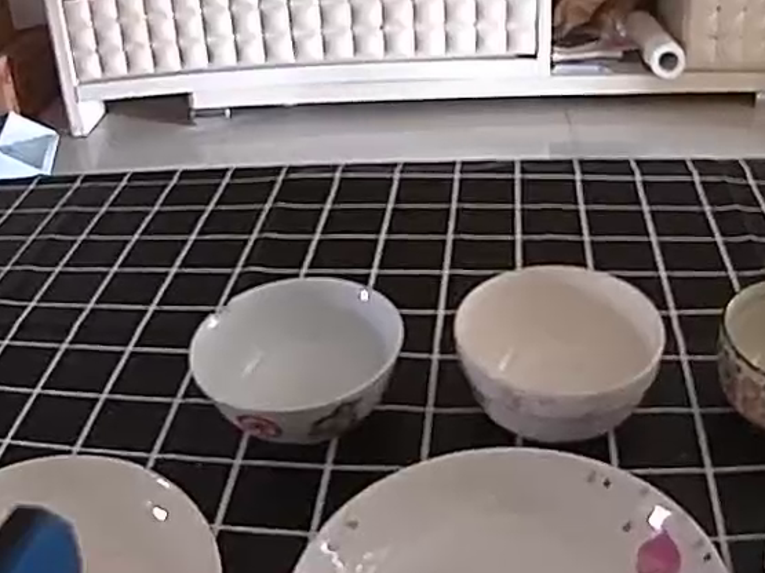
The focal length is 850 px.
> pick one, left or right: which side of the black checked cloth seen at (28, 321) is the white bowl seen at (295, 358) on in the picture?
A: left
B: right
B
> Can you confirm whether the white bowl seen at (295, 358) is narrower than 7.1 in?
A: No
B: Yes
B
